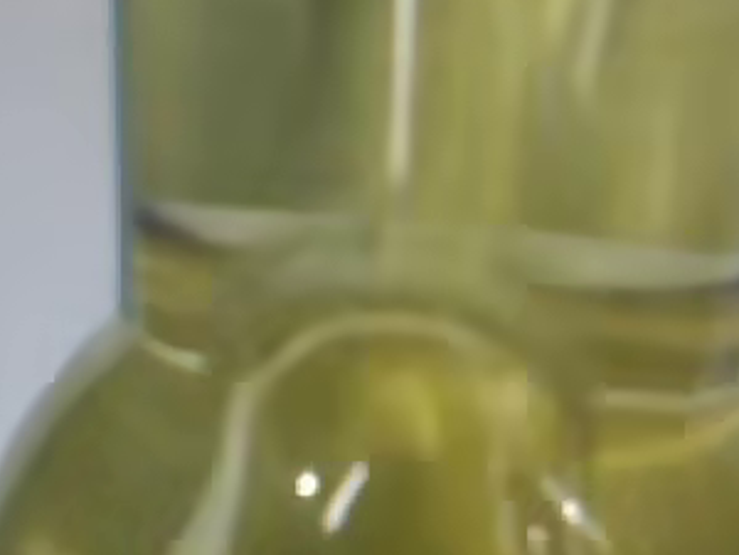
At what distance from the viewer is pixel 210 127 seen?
315 mm

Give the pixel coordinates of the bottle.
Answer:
[419, 494]

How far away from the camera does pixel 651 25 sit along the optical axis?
305 millimetres

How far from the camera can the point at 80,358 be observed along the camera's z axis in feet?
0.997

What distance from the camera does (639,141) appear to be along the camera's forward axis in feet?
1.002

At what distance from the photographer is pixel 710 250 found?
30.2 centimetres
